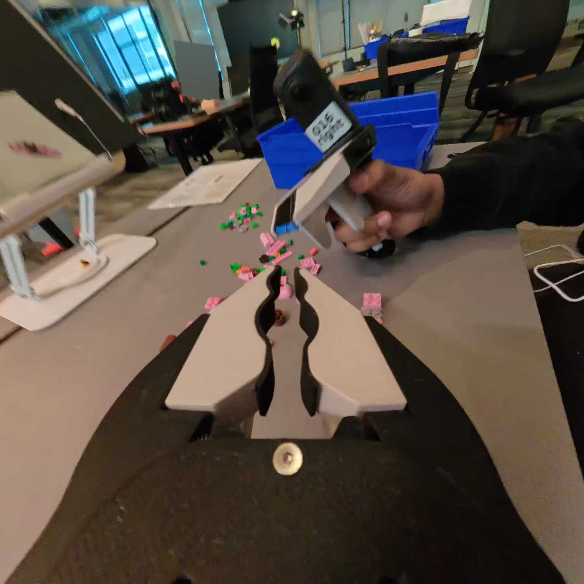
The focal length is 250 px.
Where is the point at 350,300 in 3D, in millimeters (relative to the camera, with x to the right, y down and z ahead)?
(64, 9, 267)

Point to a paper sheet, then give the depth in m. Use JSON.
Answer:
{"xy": [208, 186], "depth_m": 0.643}

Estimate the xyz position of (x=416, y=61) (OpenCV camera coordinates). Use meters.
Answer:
(0.622, -1.148, 1.223)

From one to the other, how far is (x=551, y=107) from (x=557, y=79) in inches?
9.01

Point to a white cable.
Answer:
[554,285]

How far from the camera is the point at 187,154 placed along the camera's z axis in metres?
2.493

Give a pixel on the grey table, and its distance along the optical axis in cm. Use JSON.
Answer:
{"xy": [442, 347], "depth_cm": 20.8}

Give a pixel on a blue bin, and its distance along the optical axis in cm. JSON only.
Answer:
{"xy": [398, 136], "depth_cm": 35.6}

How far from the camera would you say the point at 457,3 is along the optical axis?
1.723 metres

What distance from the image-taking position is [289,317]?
26.7 cm

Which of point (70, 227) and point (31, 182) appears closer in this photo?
point (31, 182)

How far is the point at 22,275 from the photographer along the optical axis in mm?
337

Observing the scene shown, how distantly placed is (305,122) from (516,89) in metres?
1.995

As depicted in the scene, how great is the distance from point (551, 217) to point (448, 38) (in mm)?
1447

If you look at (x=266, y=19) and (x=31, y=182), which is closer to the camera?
(x=31, y=182)

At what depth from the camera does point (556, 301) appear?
219 millimetres

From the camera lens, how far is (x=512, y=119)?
1575 millimetres

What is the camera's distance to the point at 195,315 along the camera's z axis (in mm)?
298

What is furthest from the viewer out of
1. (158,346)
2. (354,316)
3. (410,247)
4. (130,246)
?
(130,246)

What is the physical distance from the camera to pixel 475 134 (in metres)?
2.389

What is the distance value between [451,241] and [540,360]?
16.3 cm
